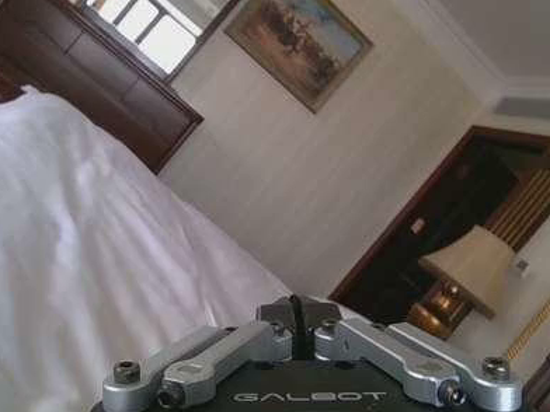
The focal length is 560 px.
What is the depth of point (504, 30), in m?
3.431
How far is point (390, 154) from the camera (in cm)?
389.8
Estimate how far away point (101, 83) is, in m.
2.895
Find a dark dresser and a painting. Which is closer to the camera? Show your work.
Dark dresser: at (34, 35), depth: about 277.0 cm
Painting: at (291, 28), depth: about 354.8 cm
Depths: 277.0 < 354.8
Closer: dark dresser
